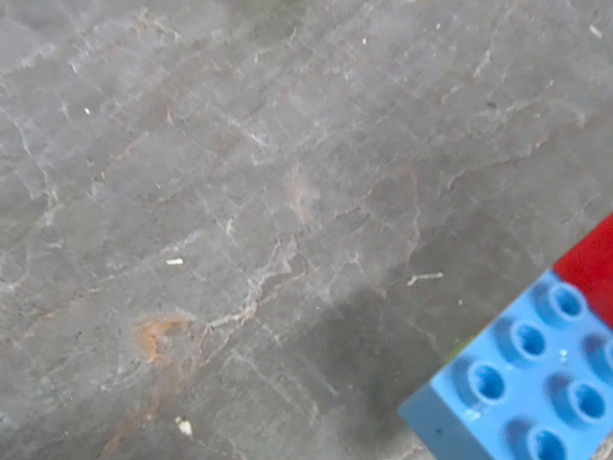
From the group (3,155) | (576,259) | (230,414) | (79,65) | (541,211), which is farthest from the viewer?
(541,211)

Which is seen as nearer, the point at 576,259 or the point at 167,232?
the point at 576,259

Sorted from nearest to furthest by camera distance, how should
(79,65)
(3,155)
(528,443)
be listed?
(528,443), (3,155), (79,65)

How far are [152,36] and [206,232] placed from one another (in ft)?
0.32

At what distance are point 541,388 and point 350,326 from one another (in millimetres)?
73

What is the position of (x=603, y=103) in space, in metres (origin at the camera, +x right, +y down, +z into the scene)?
(0.146, -0.059, 0.299)

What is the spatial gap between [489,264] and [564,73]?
0.13 m

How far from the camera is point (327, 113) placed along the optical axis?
0.24 m

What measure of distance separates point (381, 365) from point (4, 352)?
11.8 centimetres

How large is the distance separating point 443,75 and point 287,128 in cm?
9.0

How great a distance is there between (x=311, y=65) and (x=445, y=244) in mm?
98

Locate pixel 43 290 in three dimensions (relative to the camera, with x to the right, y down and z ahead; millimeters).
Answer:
(-84, 18, 170)

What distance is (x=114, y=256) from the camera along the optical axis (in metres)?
0.18

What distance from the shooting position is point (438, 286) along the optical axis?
0.692 ft

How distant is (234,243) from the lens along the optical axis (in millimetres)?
198

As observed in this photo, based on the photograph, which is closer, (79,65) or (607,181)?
(79,65)

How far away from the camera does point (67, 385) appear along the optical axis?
0.16 meters

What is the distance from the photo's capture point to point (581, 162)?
269mm

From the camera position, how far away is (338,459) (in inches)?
6.58

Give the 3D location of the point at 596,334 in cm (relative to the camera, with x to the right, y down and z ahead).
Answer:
(6.8, 2.4, 14.1)

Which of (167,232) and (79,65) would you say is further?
(79,65)

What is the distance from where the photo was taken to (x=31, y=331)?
0.16 m

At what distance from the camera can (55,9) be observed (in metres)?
0.24
